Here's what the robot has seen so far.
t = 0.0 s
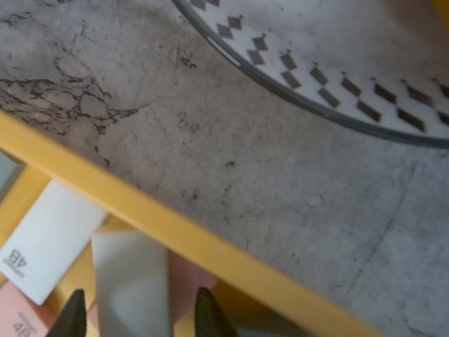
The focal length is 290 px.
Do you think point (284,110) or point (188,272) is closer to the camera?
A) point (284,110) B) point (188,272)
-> B
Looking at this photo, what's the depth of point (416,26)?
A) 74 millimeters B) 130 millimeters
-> B
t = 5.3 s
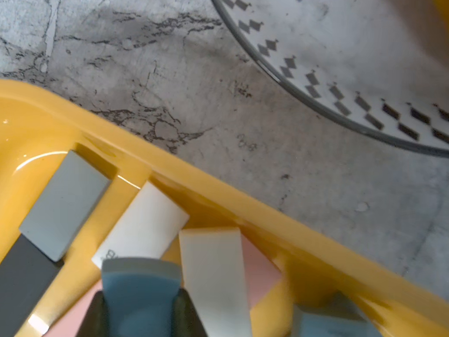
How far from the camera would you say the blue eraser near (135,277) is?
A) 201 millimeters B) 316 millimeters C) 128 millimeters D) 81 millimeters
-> D
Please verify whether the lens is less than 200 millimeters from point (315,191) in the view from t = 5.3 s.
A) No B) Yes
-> B
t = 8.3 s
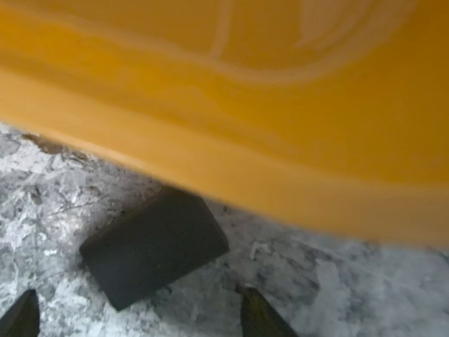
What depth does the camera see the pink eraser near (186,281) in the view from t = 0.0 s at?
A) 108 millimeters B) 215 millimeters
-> A
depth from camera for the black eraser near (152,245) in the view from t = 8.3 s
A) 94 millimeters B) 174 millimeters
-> A
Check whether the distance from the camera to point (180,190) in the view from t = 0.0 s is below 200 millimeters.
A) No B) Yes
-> B
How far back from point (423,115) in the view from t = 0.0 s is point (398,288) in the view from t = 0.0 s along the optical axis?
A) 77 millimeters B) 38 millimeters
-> B
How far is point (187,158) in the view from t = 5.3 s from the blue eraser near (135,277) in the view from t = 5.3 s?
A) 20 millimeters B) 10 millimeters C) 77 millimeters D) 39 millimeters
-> C
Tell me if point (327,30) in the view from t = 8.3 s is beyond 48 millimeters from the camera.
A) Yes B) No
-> A
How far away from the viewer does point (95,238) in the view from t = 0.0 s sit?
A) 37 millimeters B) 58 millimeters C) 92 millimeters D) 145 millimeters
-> C
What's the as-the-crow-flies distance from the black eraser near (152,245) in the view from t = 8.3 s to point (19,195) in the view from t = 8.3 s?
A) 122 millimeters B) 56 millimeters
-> B
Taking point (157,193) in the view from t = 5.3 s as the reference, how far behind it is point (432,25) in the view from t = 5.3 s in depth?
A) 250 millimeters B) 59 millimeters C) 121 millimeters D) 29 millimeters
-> D
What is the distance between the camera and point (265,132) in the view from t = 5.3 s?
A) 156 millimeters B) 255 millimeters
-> A
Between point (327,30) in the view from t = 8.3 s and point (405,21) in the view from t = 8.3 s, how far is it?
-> 17 millimeters
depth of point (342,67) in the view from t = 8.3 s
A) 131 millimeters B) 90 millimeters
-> B
